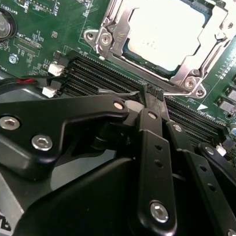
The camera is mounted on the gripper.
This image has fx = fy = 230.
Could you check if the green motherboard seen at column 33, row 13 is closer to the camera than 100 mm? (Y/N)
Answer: N
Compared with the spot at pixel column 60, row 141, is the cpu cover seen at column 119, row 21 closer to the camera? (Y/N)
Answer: N
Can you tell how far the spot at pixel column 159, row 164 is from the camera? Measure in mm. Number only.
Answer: 84
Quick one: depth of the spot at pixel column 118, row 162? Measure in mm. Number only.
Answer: 86
